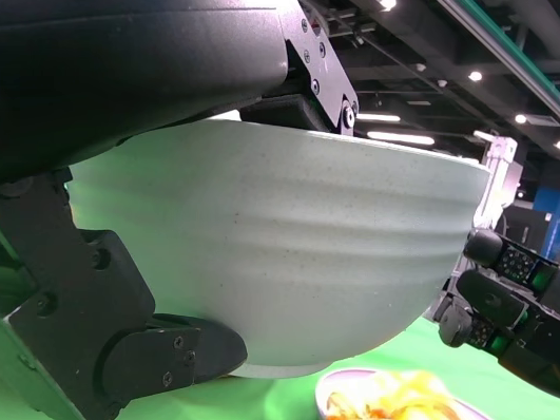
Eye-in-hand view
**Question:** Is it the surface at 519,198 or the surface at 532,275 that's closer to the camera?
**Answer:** surface at 532,275

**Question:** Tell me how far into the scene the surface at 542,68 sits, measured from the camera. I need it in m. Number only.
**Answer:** 4.47

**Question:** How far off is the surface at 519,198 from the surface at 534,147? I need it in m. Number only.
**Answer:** 0.78

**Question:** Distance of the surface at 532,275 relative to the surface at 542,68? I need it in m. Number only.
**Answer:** 5.27

